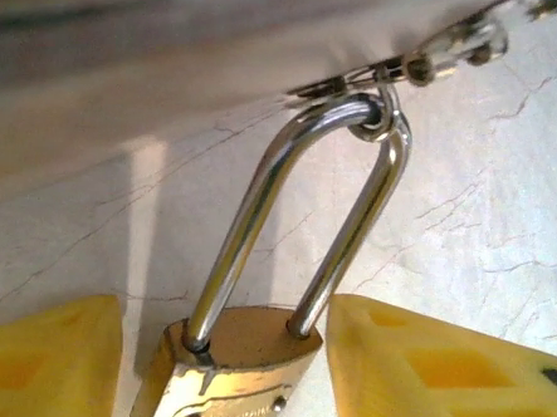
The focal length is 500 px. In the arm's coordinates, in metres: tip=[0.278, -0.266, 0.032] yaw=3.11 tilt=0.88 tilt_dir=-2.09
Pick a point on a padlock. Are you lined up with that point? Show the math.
Padlock: pixel (228, 367)
Spot straight below the gripper: (223, 322)
Offset right in the image ≈ -0.002 m
Offset up in the image ≈ -0.007 m
Image right, in the arm's axes = (cos(yaw), sin(yaw)) = (cos(3.11), sin(3.11)) = (-1.000, 0.032)
Image up, in the arm's axes = (-sin(yaw), cos(yaw)) = (-0.032, -1.000)
Move = offset right × image right + offset up × image up = -0.002 × (-1.000, 0.032) + (-0.007) × (-0.032, -1.000) = (0.002, 0.007) m
Target = tip + move = (0.278, -0.266) + (0.002, 0.007) = (0.280, -0.259) m
Distance to move = √(0.002² + 0.007²) = 0.007 m
Lined up (within 0.02 m)? 0.007 < 0.02, so yes
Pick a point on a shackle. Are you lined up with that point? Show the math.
Shackle: pixel (353, 112)
Spot straight below the gripper: (223, 322)
Offset right in the image ≈ 0.003 m
Offset up in the image ≈ 0.032 m
Image right, in the arm's axes = (cos(yaw), sin(yaw)) = (cos(3.11), sin(3.11)) = (-1.000, 0.032)
Image up, in the arm's axes = (-sin(yaw), cos(yaw)) = (-0.032, -1.000)
Move = offset right × image right + offset up × image up = 0.003 × (-1.000, 0.032) + 0.032 × (-0.032, -1.000) = (-0.004, -0.032) m
Target = tip + move = (0.278, -0.266) + (-0.004, -0.032) = (0.274, -0.298) m
Distance to move = √((-0.004)² + (-0.032)²) = 0.032 m
Lined up (within 0.02 m)? 0.032 ≥ 0.02, so no
